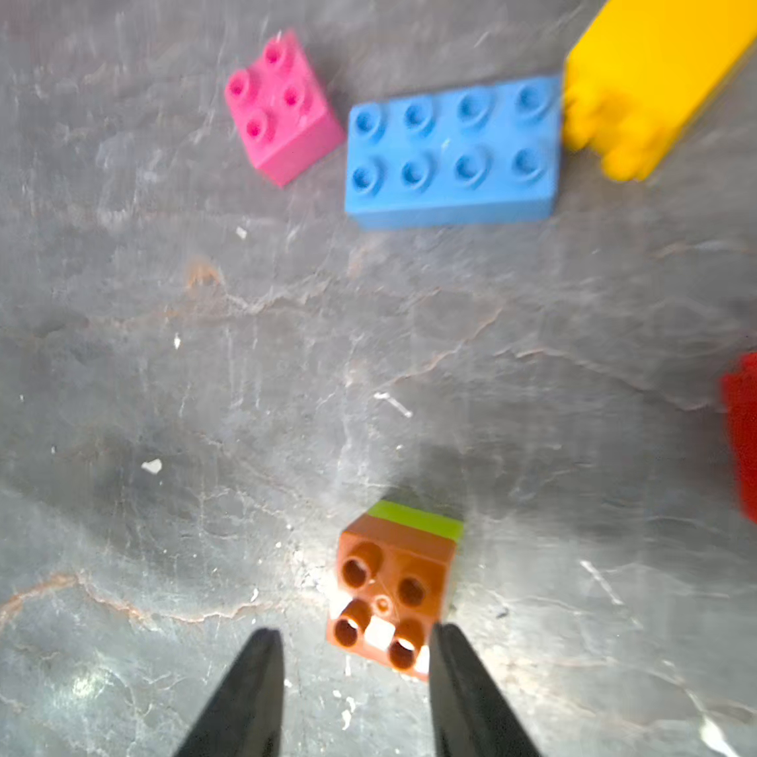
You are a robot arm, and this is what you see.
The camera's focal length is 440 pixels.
<question>Which direction, left or right, aligns the end effector with the long blue brick at x=454, y=155?</question>
<answer>right</answer>
<question>if the hand moves 6 cm straight ahead, does it still fall short of the pink brick at x=291, y=130</question>
<answer>yes</answer>
<question>how far left or right do the fingers have to go to be in line with the orange lego brick at x=397, y=555</question>
<answer>1.1 cm right</answer>
<question>Tell me the sideways offset of the pink brick at x=291, y=130 relative to the end effector.</question>
<answer>2.4 cm left</answer>
<question>If the gripper moves 5 cm in the direction it points, is it still short of the orange lego brick at x=397, y=555, or not?</question>
<answer>no</answer>
<question>Would a 6 cm advance of the TCP along its approach vector fall short of the long blue brick at x=454, y=155?</question>
<answer>yes</answer>
